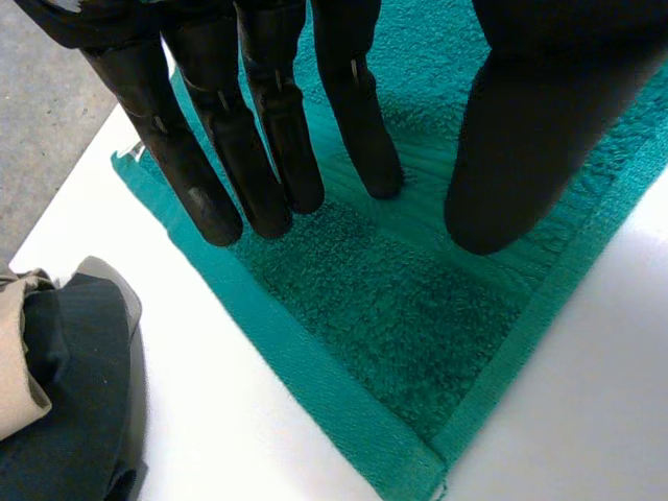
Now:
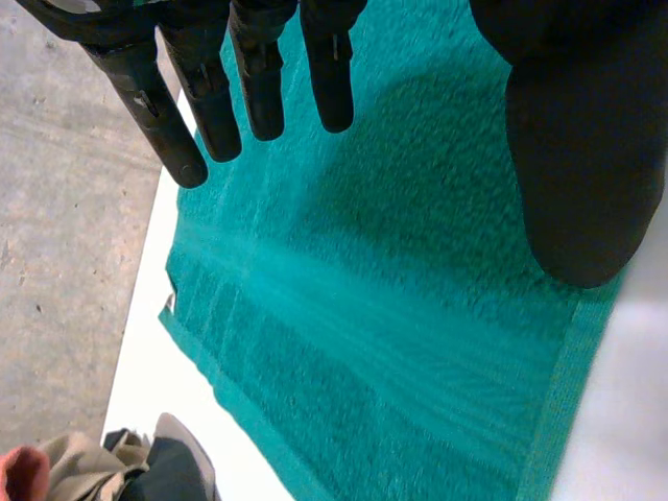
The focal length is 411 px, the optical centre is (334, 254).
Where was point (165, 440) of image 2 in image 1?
[87, 277]
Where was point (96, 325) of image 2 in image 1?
[30, 168]
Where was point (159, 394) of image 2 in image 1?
[89, 241]
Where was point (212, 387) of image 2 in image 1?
[167, 229]
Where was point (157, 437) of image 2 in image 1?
[77, 274]
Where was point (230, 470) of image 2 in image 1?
[162, 307]
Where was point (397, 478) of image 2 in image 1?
[380, 301]
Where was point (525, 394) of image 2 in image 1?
[558, 221]
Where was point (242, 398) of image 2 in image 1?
[203, 237]
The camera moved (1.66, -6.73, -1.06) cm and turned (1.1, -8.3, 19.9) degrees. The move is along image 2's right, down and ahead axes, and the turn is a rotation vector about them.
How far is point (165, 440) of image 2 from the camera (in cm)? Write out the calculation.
Match in image 1: (87, 277)
Lens distortion: small
Without the rotation = (87, 277) rotated by (-1.1, 8.3, -19.9) degrees = (182, 350)
Disparity in y = 350 - 440 = -90 px
Pixels from centre = 350 - 254 = 96 px
Depth = (focal length × move down - pixels from centre × move ahead) / disparity = (411 × (-6.73) - 96 × (-1.06)) / (-90) = (-2766.03 - (-101.76)) / (-90) = -2664.27 / (-90) = 29.6 cm
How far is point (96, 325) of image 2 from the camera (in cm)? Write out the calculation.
Match in image 1: (30, 168)
Lens distortion: small
Without the rotation = (30, 168) rotated by (-1.1, 8.3, -19.9) degrees = (105, 272)
Disparity in y = 272 - 325 = -53 px
Pixels from centre = 272 - 254 = 18 px
Depth = (focal length × move down - pixels from centre × move ahead) / disparity = (411 × (-6.73) - 18 × (-1.06)) / (-53) = (-2766.03 - (-19.08)) / (-53) = -2746.95 / (-53) = 51.8 cm
